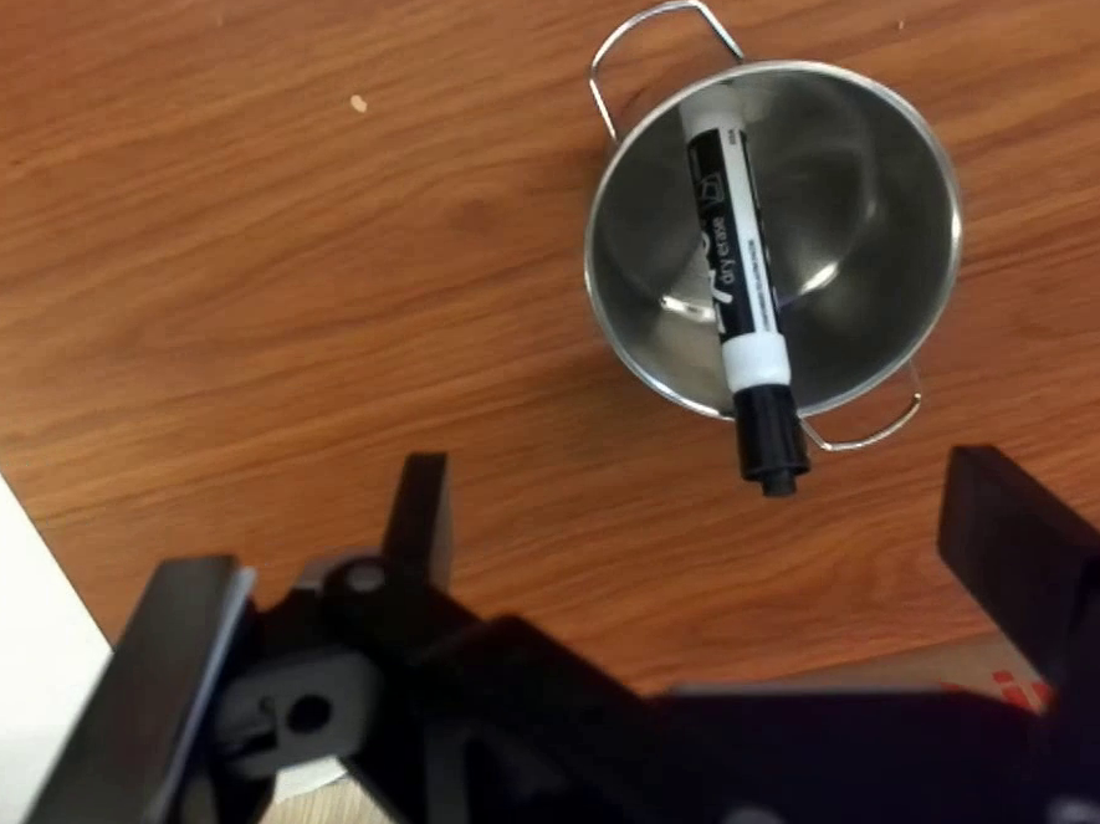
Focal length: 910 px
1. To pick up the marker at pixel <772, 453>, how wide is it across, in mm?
17 millimetres.
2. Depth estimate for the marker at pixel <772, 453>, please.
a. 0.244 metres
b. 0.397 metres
a
